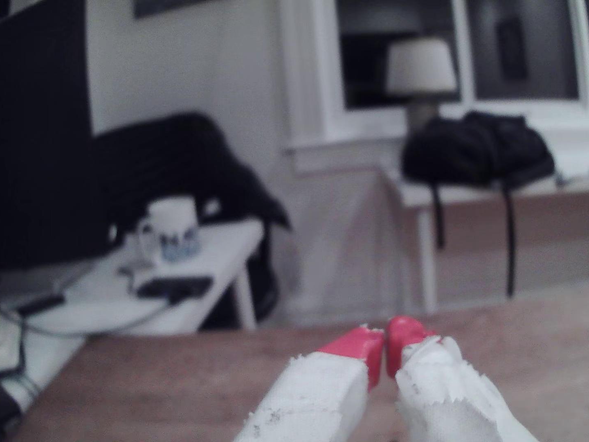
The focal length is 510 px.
- far object point (465, 312) vs point (528, 407): Point (465, 312).
- depth at point (54, 311): 0.733 metres.
- depth offset point (50, 325) relative to point (233, 366): 0.150 metres.
- estimated depth of point (542, 343): 0.463 metres.
- point (209, 352) depth estimate: 0.555 metres.
